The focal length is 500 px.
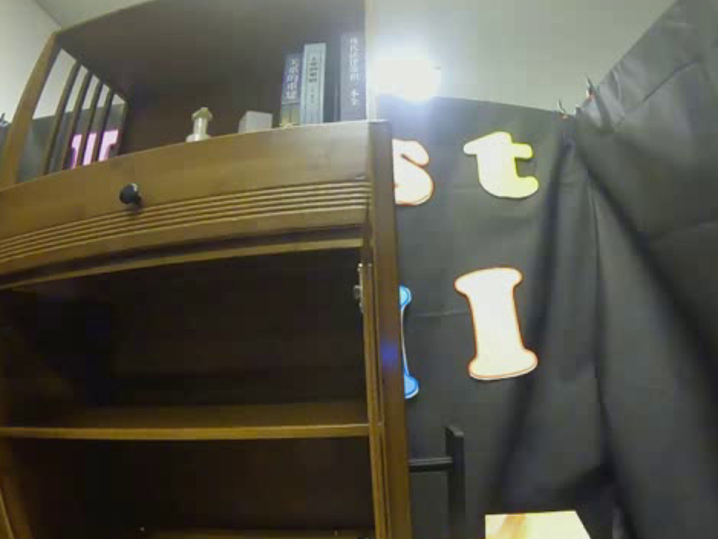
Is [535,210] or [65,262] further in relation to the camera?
[535,210]

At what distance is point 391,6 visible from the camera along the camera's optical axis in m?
1.64

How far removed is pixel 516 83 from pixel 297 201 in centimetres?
137.1

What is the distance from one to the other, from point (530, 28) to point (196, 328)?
1.65 m

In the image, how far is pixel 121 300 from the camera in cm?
95.0

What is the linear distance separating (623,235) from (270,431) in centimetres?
102.2

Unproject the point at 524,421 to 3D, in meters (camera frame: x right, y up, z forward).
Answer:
(0.426, -0.433, 1.151)

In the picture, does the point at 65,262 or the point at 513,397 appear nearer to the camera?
the point at 65,262

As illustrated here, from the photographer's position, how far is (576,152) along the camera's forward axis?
1.40m

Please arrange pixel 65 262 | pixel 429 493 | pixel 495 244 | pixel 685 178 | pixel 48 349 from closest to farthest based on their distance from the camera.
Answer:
pixel 65 262 → pixel 48 349 → pixel 685 178 → pixel 429 493 → pixel 495 244

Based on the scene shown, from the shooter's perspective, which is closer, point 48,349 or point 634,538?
point 48,349

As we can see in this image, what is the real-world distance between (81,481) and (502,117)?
1.60m

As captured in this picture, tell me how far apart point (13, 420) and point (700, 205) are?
126.3cm

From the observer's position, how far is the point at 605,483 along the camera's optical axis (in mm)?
1014

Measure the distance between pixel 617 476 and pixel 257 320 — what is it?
0.92m

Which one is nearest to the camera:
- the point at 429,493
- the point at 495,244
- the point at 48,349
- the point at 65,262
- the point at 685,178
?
the point at 65,262

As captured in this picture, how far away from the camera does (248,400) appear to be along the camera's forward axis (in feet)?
2.99

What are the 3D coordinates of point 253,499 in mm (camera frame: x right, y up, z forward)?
(-225, -509, 867)

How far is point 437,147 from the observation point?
1.45 m

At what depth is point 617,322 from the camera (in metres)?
1.07

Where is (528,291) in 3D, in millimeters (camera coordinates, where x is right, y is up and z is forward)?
(448, -55, 1249)

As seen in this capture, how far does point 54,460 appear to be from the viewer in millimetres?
659

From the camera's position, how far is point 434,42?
1.63 metres
